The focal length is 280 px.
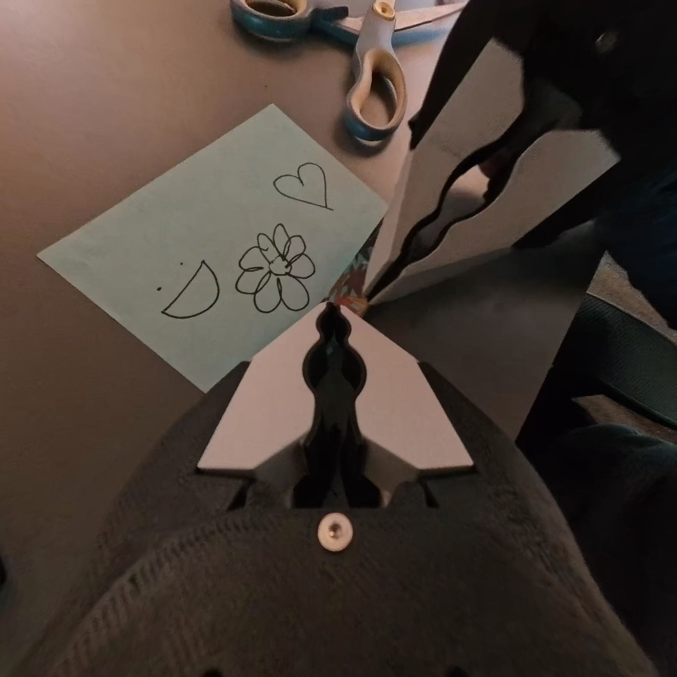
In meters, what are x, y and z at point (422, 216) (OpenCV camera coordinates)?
(0.035, -0.051, 0.119)

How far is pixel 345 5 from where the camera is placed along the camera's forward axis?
220 mm

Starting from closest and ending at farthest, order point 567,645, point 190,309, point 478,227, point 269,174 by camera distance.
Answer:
1. point 567,645
2. point 478,227
3. point 190,309
4. point 269,174

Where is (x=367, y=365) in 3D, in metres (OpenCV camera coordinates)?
(0.010, 0.009, 0.095)

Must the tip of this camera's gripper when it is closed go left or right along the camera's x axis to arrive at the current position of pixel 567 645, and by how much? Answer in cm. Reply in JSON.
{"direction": "right", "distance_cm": 3.1}

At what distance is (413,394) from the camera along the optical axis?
0.084m

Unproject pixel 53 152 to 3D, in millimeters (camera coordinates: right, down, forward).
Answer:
(-140, -91, 139)

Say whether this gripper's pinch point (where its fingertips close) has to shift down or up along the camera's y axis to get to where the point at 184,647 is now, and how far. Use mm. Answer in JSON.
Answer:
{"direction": "down", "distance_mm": 57}

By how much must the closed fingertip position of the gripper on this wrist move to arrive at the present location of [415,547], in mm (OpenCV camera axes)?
(13, 51, -104)

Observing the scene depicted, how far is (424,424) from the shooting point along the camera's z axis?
0.075 m

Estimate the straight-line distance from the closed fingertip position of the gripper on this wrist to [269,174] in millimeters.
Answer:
92

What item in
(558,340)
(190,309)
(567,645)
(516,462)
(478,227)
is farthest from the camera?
(558,340)

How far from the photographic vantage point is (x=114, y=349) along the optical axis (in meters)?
0.124

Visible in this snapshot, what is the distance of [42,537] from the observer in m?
0.104

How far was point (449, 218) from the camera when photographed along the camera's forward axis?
7.53 inches

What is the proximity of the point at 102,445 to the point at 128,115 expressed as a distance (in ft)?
0.557

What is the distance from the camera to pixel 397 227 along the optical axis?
123 millimetres

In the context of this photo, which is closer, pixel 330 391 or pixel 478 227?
pixel 478 227

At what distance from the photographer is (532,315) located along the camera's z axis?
0.187m

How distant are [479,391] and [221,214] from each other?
17.3 centimetres

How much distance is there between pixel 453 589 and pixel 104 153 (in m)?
0.217

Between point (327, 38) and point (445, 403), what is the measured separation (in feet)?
0.886

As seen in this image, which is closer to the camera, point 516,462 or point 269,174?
point 516,462

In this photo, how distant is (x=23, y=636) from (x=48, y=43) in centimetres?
27.0

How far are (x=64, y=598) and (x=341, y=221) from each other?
202 millimetres

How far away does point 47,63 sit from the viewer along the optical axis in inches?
5.90

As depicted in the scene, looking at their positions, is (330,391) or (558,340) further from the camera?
(558,340)
